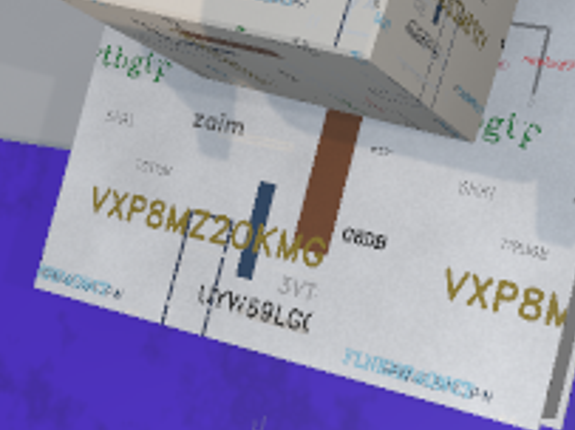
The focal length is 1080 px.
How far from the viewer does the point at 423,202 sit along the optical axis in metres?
0.220

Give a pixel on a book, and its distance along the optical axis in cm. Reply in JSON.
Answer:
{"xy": [400, 205], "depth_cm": 22.2}

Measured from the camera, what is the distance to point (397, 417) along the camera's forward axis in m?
0.237

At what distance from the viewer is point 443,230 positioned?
0.712 feet

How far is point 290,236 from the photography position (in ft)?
0.762
